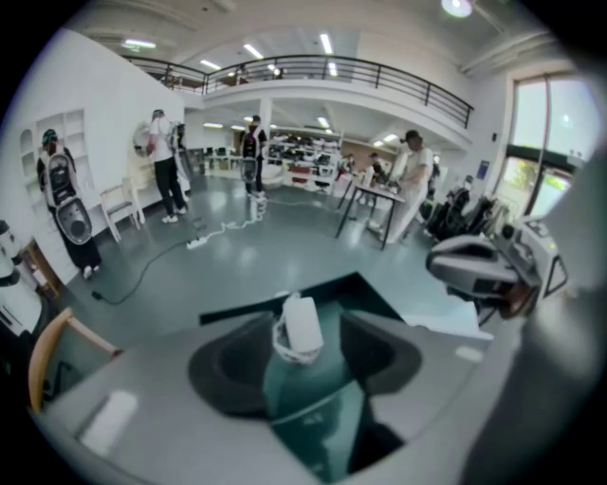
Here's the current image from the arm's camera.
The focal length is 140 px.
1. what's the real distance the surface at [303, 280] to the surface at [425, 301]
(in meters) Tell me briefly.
That's roughly 1.22m.
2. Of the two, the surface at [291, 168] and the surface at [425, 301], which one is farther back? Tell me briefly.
The surface at [291, 168] is further away.
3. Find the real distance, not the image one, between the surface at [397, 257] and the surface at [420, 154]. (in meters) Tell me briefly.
That's roughly 1.28m.
